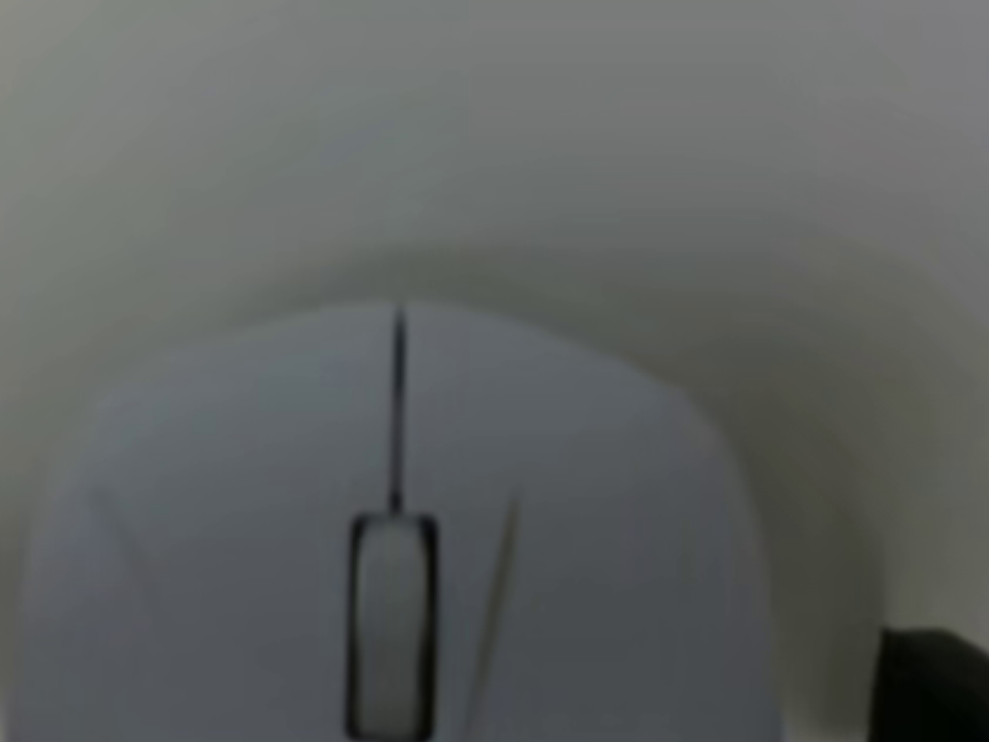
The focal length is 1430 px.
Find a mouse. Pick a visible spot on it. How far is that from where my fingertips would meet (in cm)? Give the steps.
Where the fingertips would meet: at (354, 708), depth ≈ 12.0 cm
Mouse: at (395, 630), depth ≈ 10.7 cm
Forward = object depth - fingertip depth = 10.7 - 12.0 = -1.3 cm
Right of the fingertips ≈ 0.3 cm
Down from the fingertips ≈ -0.9 cm
Total distance = sqrt(forward^2 + right^2 + down^2) = sqrt((-1.3)^2 + 0.3^2 + (-0.9)^2) = 1.6 cm
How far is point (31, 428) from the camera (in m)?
0.124
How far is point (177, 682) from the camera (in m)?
0.107
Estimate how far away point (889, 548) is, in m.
0.125
